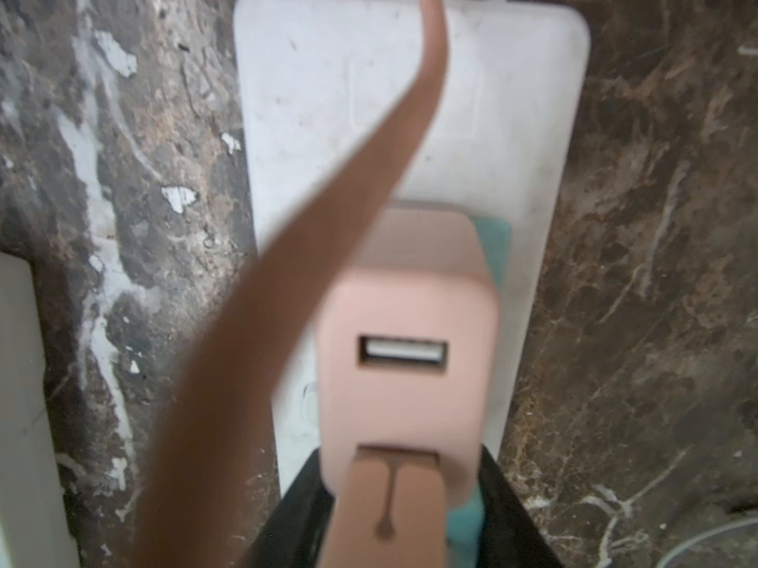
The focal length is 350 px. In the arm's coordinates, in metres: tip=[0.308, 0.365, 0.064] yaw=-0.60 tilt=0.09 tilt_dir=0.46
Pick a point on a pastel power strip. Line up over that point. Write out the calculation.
Pastel power strip: pixel (511, 89)
Where the gripper would land: (389, 349)
Gap right in the picture ≈ 0.027 m
Gap up in the picture ≈ 0.086 m
Picture right, in the arm's axes = (cos(yaw), sin(yaw)) = (cos(-0.60), sin(-0.60)) = (0.825, -0.565)
Picture up, in the arm's axes = (-sin(yaw), cos(yaw)) = (0.565, 0.825)
Move = gap right · picture right + gap up · picture up = 0.027 · (0.825, -0.565) + 0.086 · (0.565, 0.825) = (0.071, 0.056) m
New position = tip + move = (0.308, 0.365) + (0.071, 0.056) = (0.379, 0.421) m
Distance to move = √(0.071² + 0.056²) = 0.090 m
Lined up to begin with (within 0.02 m)? 0.090 ≥ 0.02, so no
